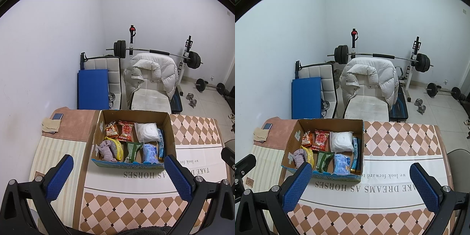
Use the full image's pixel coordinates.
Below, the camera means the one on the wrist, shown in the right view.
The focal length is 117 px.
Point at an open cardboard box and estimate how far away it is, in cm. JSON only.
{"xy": [292, 139], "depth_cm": 50.7}
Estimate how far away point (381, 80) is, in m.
1.118
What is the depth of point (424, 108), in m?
1.687
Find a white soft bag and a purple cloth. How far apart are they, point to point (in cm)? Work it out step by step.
White soft bag: pixel (341, 142), depth: about 52.5 cm
Purple cloth: pixel (299, 157), depth: about 48.9 cm
Gap across the image: about 21.3 cm
Depth gap = 52.5 - 48.9 = 3.6 cm
Total distance = sqrt(gap across the image^2 + depth gap^2) = sqrt(21.3^2 + 3.6^2) = 21.6 cm
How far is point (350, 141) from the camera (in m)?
0.534
